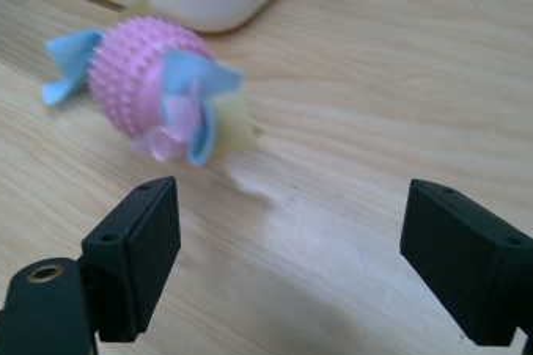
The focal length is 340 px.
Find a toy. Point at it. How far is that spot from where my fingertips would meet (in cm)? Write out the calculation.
Where the fingertips would meet: at (289, 208), depth ≈ 11.2 cm
Toy: at (164, 90), depth ≈ 11.7 cm
Forward = object depth - fingertip depth = 11.7 - 11.2 = 0.5 cm
Right of the fingertips ≈ -4.2 cm
Down from the fingertips ≈ -4.0 cm
Distance = √(forward² + right² + down²) = √(0.5² + (-4.2)² + (-4.0)²) = 5.8 cm
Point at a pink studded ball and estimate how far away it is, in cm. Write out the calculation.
Pixel: (126, 65)
Opposite edges: (106, 114), (177, 24)
Span in the image = √((177 - 106)² + (114 - 24)²) = 115 px
True span ≈ 5.0 cm
Depth = focal length · true span / span in the image = 340 · 5.0 / 115 = 14.8 cm
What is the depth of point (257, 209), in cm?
15.8
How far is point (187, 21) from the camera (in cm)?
21.3
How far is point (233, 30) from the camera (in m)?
0.230
